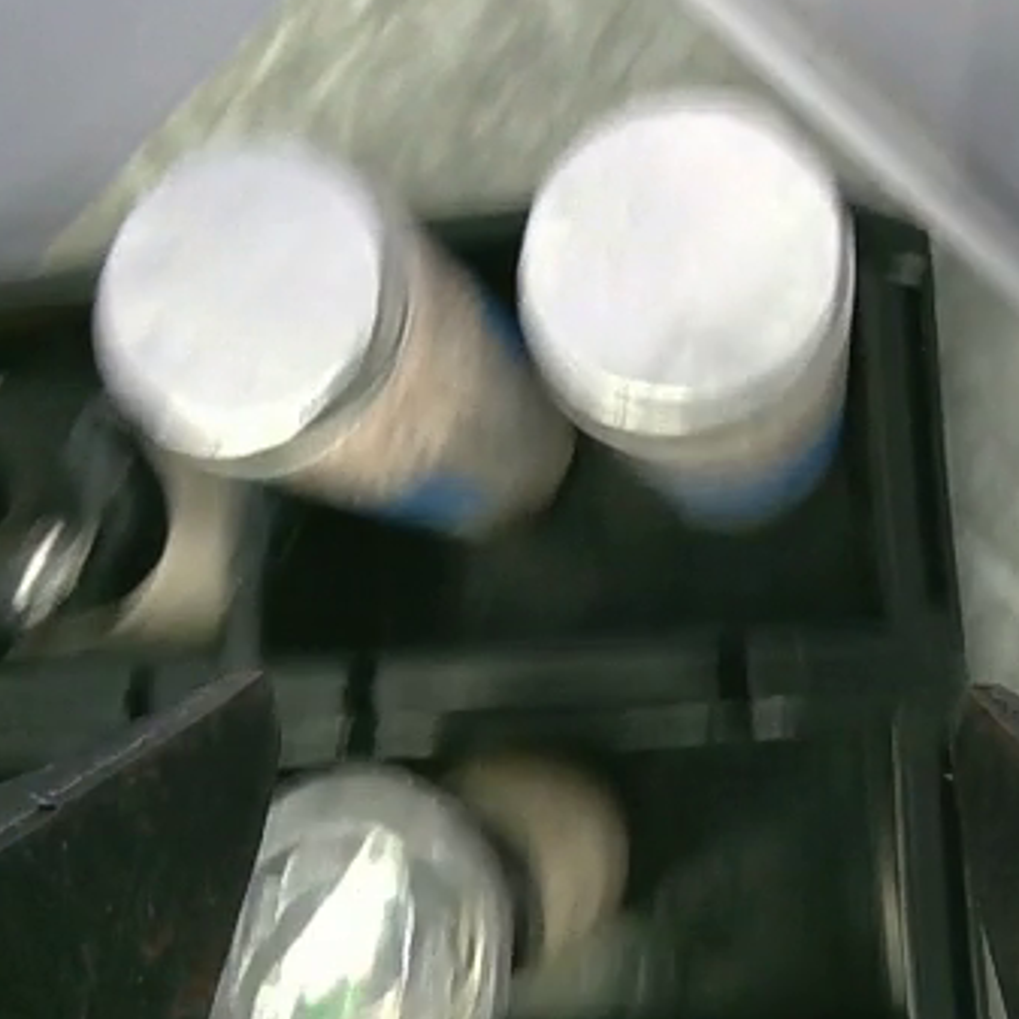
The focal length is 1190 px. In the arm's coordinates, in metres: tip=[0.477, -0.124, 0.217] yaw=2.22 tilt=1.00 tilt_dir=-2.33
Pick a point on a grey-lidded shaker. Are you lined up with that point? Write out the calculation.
Grey-lidded shaker: at (294, 340)
Spot straight below the gripper: (757, 699)
Gap right in the image ≈ -0.070 m
Gap up in the image ≈ 0.065 m
Image right, in the arm's axes = (cos(yaw), sin(yaw)) = (cos(2.22), sin(2.22)) = (-0.605, 0.797)
Image up, in the arm's axes = (-sin(yaw), cos(yaw)) = (-0.797, -0.605)
Move = gap right * image right + gap up * image up = -0.070 * (-0.605, 0.797) + 0.065 * (-0.797, -0.605) = (-0.009, -0.095) m
Goal = tip + move = (0.477, -0.124) + (-0.009, -0.095) = (0.468, -0.219) m
Distance to move = sqrt((-0.009)^2 + (-0.095)^2) = 0.095 m
Lined up (within 0.02 m)? 0.095 >= 0.02, so no
